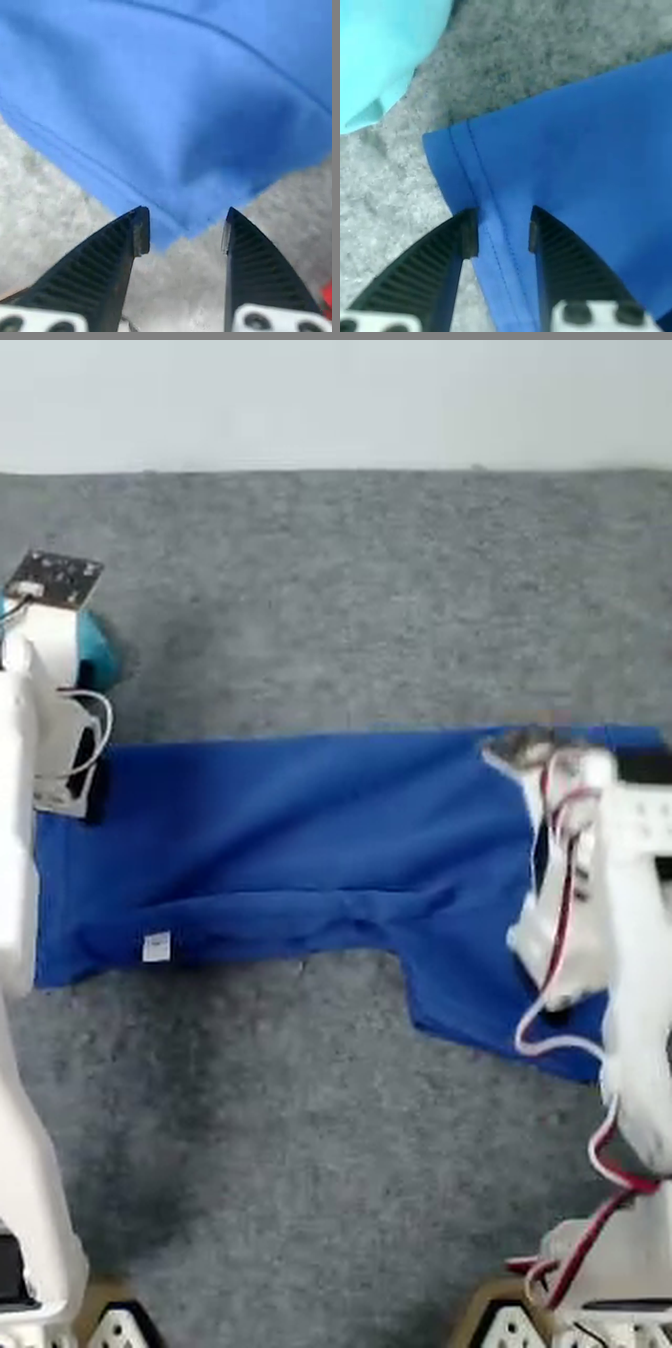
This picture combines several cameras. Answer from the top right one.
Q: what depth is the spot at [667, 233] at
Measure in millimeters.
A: Estimated at 132 millimeters.
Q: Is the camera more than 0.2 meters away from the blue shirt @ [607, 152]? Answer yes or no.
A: No
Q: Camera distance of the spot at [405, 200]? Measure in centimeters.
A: 13.3 centimeters from the camera.
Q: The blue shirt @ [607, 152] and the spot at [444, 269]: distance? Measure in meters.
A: Best guess: 0.073 meters.
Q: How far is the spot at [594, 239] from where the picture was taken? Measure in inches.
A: Roughly 5.1 inches.
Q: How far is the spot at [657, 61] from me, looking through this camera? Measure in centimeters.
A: Its depth is about 11.7 centimeters.
